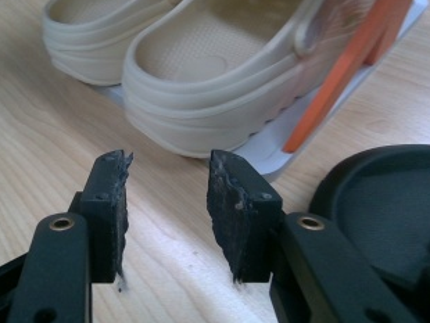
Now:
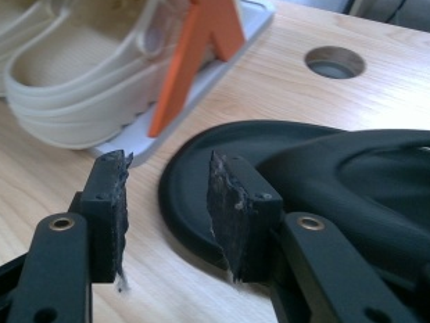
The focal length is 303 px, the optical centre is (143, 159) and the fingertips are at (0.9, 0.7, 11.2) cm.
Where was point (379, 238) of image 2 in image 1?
out of view
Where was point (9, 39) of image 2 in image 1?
[118, 22]
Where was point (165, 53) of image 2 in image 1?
[317, 50]
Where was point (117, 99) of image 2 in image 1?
[259, 101]
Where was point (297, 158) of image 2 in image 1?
out of view
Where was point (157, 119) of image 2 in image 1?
[301, 132]
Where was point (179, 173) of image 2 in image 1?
[340, 206]
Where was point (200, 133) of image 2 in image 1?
[355, 155]
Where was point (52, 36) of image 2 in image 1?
[175, 21]
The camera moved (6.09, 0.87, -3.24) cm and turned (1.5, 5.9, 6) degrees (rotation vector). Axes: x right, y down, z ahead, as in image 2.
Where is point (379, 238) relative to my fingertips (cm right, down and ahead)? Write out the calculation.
Match in image 1: out of view, so can't triangulate
Estimated depth ≈ 12.0 cm
Right of the camera = (x - centre x) × depth / focal length = (379 - 143) × 12.0 / 303 = 9.3 cm
Down from the camera = (y - centre y) × depth / focal length = (238 - 159) × 12.0 / 303 = 3.1 cm
Offset = (right, down, depth) - fingertips = (9.3, 3.1, 12.0) - (0.9, 0.7, 11.2) = (8.4, 2.4, 0.8) cm
Between the fingers? no
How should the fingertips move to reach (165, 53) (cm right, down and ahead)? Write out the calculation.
Match in image 1: (317, 50)
Lens distortion: small
With the camera's turn undone = (317, 50) rotated by (-1.5, -5.9, -6) degrees = (265, 49)
Disparity in x = 265 - 165 = 100 px
Pixels from centre = 265 - 143 = 122 px
Depth = (focal length × move right - pixels from centre × move ahead) / disparity = (303 × 6.09 - 122 × (-3.24)) / 100 = (1845.27 - (-395.28)) / 100 = 2240.55 / 100 = 22.4 cm
Right of the camera = (x - centre x) × depth / focal length = (165 - 143) × 22.4 / 303 = 1.6 cm
Down from the camera = (y - centre y) × depth / focal length = (53 - 159) × 22.4 / 303 = -7.8 cm
Offset = (right, down, depth) - fingertips = (1.6, -7.8, 22.4) - (0.9, 0.7, 11.2) = (0.7, -8.5, 11.2) cm
Between the fingers? no
